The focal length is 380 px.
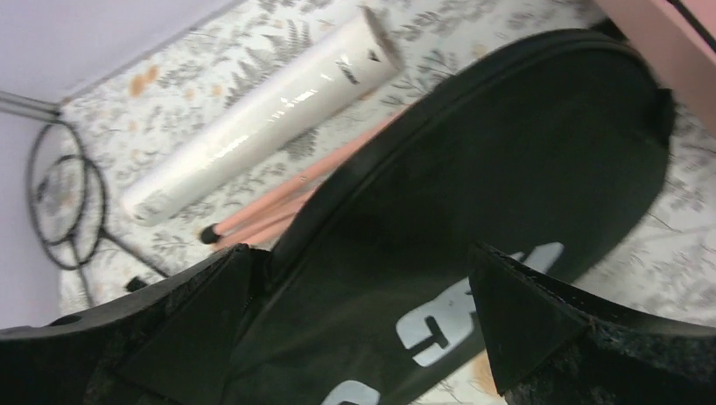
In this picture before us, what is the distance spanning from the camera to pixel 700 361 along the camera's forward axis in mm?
47

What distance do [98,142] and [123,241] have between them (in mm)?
199

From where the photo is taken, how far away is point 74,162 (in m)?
0.68

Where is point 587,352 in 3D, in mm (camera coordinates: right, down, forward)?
(43, 28, 70)

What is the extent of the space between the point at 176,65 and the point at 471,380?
57.3cm

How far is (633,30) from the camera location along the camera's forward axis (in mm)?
199

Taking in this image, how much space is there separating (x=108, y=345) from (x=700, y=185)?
1.146 feet

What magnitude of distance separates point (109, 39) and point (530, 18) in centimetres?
60.4

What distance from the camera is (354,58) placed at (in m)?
0.34

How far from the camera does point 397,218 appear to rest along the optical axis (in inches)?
5.47

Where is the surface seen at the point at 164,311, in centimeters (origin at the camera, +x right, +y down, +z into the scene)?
(-4.4, 2.5, 8.6)

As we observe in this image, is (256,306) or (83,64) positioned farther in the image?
(83,64)

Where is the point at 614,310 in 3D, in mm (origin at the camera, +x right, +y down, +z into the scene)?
(56, 24, 81)

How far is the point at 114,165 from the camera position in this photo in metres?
0.62

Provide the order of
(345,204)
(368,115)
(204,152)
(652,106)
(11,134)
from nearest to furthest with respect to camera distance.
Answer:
1. (345,204)
2. (652,106)
3. (368,115)
4. (204,152)
5. (11,134)

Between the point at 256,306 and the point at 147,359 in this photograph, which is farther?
the point at 256,306

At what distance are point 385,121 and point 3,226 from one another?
755mm

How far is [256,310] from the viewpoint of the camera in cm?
13.9

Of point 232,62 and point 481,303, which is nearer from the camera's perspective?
point 481,303

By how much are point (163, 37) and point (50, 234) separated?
425 millimetres

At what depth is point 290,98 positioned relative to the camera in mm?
380

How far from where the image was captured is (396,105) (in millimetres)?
385

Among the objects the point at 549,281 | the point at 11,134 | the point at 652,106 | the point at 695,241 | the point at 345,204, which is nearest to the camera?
the point at 549,281
